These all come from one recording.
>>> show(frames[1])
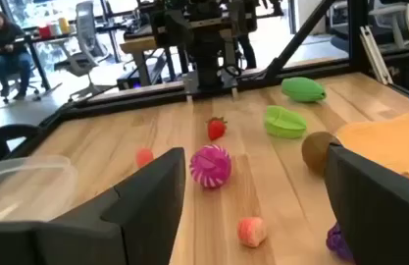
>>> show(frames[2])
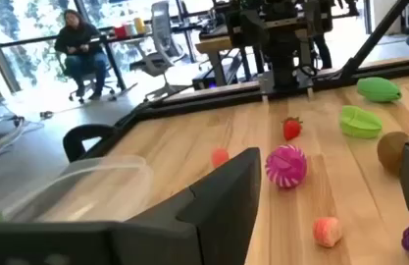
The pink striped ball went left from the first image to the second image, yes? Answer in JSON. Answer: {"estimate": "no"}
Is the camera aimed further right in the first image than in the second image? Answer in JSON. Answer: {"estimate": "yes"}
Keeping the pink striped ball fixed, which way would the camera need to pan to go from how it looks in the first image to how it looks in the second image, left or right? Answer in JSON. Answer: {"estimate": "left"}
